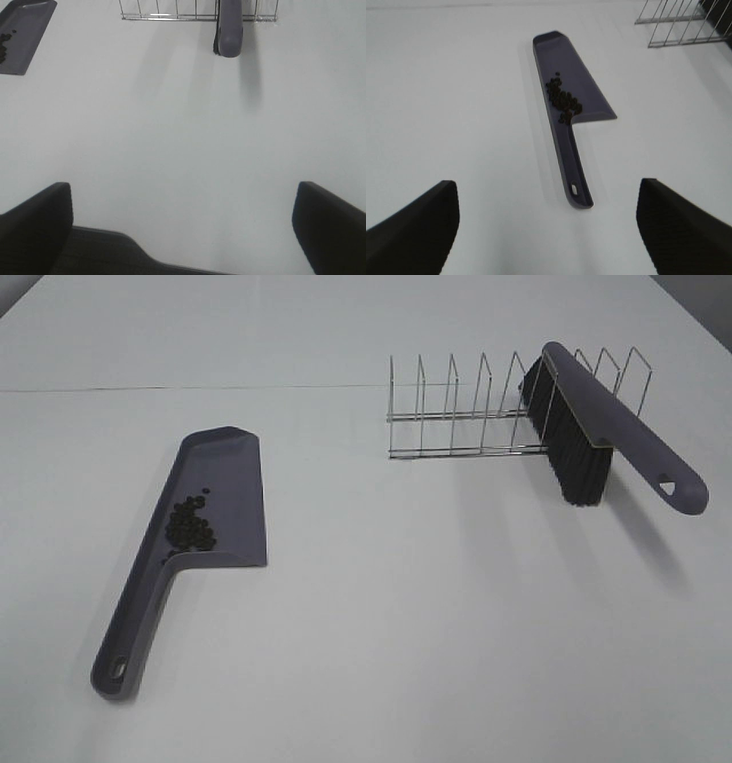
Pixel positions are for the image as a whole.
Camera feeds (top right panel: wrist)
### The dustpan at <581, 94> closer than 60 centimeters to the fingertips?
yep

